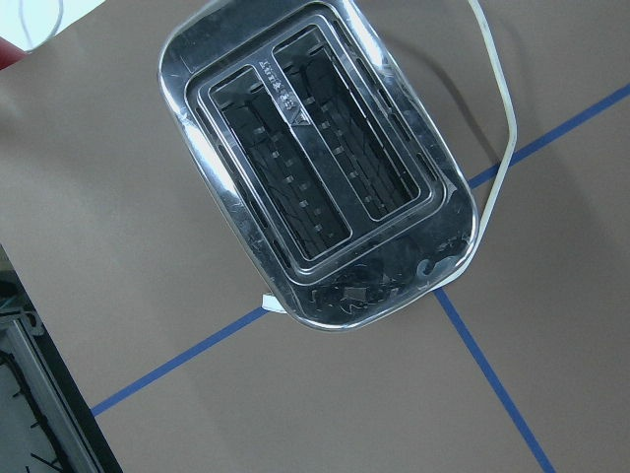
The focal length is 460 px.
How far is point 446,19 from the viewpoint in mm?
484

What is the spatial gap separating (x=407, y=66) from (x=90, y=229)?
0.39 metres

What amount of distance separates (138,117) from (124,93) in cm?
3.4

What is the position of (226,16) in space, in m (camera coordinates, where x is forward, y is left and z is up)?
(0.319, 0.062, 0.155)

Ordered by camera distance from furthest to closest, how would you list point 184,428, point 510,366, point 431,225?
point 184,428
point 510,366
point 431,225

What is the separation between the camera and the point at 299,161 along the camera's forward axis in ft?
1.31

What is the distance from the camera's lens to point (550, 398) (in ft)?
1.50

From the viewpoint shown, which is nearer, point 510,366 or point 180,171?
point 510,366

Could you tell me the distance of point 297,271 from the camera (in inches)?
12.11

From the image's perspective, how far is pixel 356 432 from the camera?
47.7cm

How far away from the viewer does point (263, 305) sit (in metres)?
0.47

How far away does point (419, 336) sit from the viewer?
475 mm

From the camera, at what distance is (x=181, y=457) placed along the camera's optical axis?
1.627 feet

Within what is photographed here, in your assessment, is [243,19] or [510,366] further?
[510,366]

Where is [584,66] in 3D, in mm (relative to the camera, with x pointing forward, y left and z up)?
(467, -276, 177)

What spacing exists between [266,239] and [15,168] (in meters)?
0.40

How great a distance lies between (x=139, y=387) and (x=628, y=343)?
51.2 centimetres
